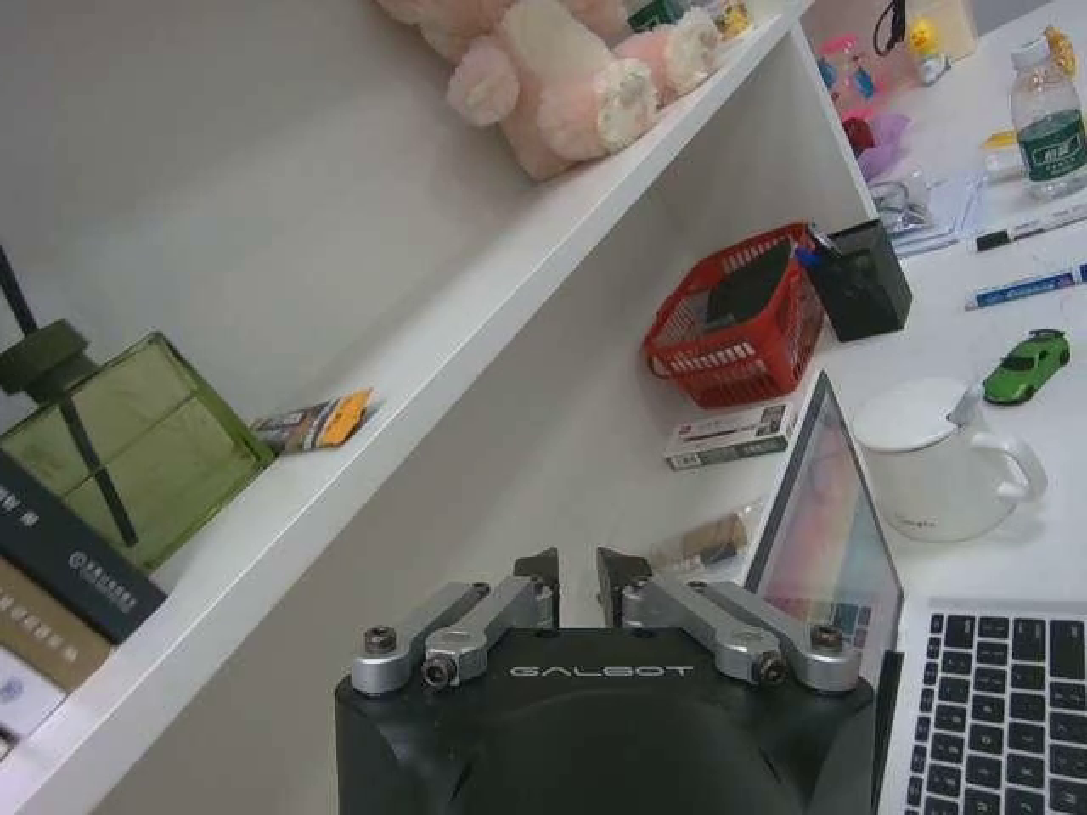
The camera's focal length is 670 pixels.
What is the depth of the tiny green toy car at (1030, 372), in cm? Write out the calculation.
Physical size ≈ 3.7 cm
Edges: (1011, 352), (1042, 384)
Apparent size = sqrt((1042 - 1011)^2 + (384 - 352)^2) = 45 px
Depth = focal length * physical size / apparent size = 670 * 3.7 / 45 = 55.1 cm
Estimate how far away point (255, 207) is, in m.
0.517
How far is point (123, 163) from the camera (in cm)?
45.5
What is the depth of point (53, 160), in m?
0.427
